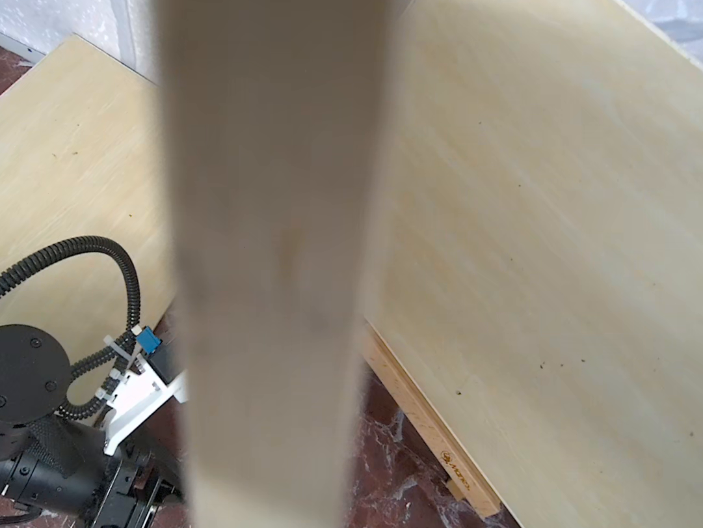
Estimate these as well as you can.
the spot at pixel <423, 340> z distance from camera (millimetres) = 437
the spot at pixel <408, 454> z distance from camera (millimetres) = 482
the spot at pixel <415, 443> z distance from camera (millimetres) = 491
the spot at pixel <127, 449> z distance from camera (millimetres) = 271
the spot at pixel <596, 506> z distance from camera (millimetres) = 406
the spot at pixel <10, 200> z distance from camera (millimetres) = 398
the spot at pixel <634, 48> distance from viewpoint (millimetres) = 324
Distance (the spot at pixel <415, 443>, the spot at pixel <596, 506>) (millimetres) = 154
